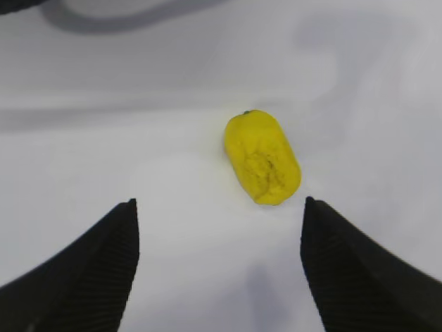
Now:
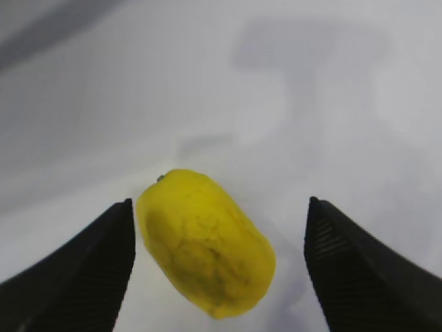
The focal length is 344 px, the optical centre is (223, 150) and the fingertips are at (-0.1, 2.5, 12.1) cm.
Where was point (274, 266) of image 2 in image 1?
[299, 182]
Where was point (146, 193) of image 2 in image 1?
[236, 118]
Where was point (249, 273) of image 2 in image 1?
[285, 181]
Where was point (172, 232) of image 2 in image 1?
[251, 145]
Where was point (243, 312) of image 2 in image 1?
[274, 204]
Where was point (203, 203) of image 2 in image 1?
[271, 133]
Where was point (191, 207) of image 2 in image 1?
[264, 134]
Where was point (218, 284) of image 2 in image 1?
[266, 182]
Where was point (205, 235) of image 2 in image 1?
[268, 152]
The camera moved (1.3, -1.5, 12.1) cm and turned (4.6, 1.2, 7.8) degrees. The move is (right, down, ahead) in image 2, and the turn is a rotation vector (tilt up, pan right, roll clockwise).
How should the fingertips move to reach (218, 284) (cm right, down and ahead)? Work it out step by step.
Same point in image 1: (266, 182)
Lens distortion: small
Without the rotation = (266, 182) rotated by (-4.6, -1.2, -7.8) degrees = (265, 204)
Parallax in y = 204 - 284 = -80 px
Pixels from centre = 204 - 150 = 54 px
Depth = (focal length * move down - pixels from centre * move ahead) / parallax = (344 * (-1.5) - 54 * 12.1) / (-80) = (-516 - 653.4) / (-80) = -1169.4 / (-80) = 14.6 cm
Right of the camera = (x - centre x) * depth / focal length = (218 - 223) * 14.6 / 344 = -0.2 cm
Down from the camera = (y - centre y) * depth / focal length = (284 - 150) * 14.6 / 344 = 5.7 cm
Offset = (right, down, depth) - fingertips = (-0.2, 5.7, 14.6) - (-0.1, 2.5, 12.1) = (-0.1, 3.2, 2.5) cm
Between the fingers? no
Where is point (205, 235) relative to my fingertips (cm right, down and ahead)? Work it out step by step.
Same point in image 1: (268, 152)
Lens distortion: small
Without the rotation = (268, 152) rotated by (-4.6, -1.2, -7.8) degrees = (263, 174)
Parallax in y = 174 - 235 = -61 px
Pixels from centre = 174 - 150 = 24 px
Depth = (focal length * move down - pixels from centre * move ahead) / parallax = (344 * (-1.5) - 24 * 12.1) / (-61) = (-516 - 290.4) / (-61) = -806.4 / (-61) = 13.2 cm
Right of the camera = (x - centre x) * depth / focal length = (205 - 223) * 13.2 / 344 = -0.7 cm
Down from the camera = (y - centre y) * depth / focal length = (235 - 150) * 13.2 / 344 = 3.3 cm
Offset = (right, down, depth) - fingertips = (-0.7, 3.3, 13.2) - (-0.1, 2.5, 12.1) = (-0.6, 0.8, 1.1) cm
Between the fingers? maybe
